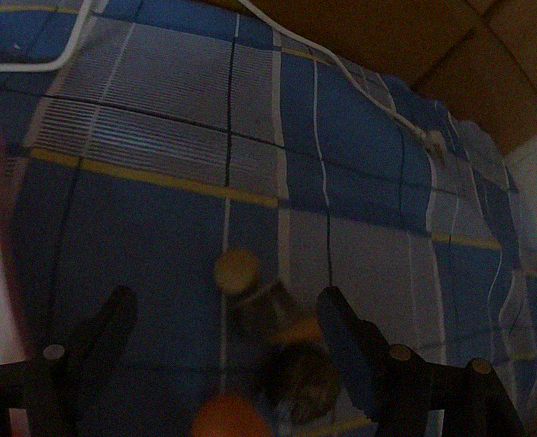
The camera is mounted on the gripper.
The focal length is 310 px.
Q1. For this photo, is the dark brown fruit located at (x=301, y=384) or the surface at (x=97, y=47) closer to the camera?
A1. dark brown fruit located at (x=301, y=384)

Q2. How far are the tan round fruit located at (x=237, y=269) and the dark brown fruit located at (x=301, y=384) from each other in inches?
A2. 2.8

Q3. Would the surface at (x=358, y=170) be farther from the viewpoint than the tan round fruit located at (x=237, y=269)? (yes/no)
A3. Yes

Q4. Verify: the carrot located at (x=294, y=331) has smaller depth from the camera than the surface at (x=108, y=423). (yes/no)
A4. No

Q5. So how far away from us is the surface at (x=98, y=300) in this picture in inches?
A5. 5.2

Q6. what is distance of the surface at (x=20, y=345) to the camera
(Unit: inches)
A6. 3.3

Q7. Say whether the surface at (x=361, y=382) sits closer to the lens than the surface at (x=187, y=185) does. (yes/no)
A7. Yes

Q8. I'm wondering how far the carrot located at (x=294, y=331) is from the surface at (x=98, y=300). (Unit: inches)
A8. 4.2

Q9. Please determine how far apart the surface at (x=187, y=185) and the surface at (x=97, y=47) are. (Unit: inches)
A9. 5.4

